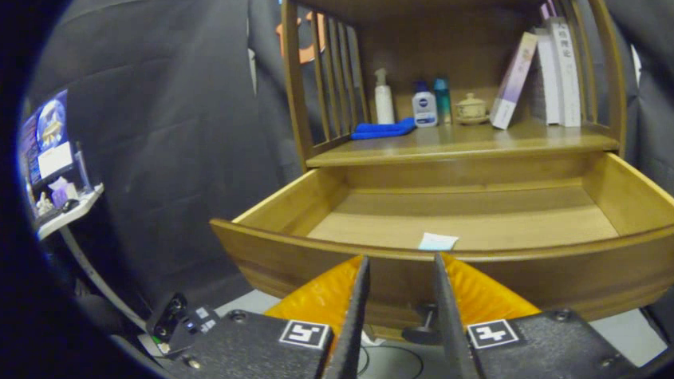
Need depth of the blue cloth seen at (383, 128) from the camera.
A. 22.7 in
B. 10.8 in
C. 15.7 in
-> A
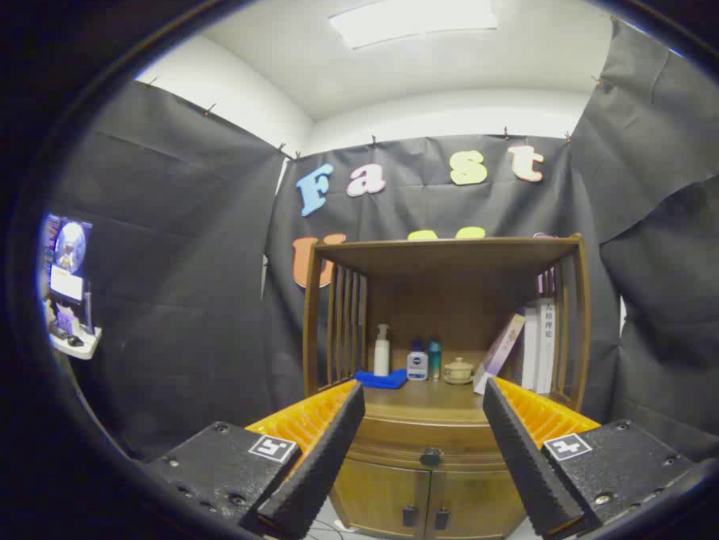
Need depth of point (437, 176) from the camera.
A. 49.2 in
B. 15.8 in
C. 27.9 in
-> A
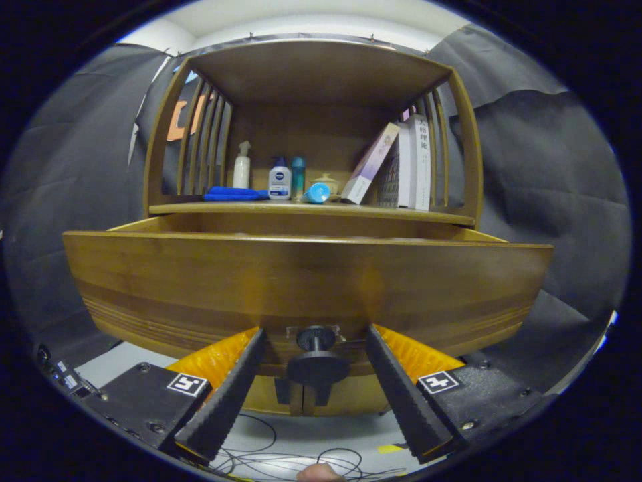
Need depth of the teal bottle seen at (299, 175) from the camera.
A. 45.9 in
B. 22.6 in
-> B
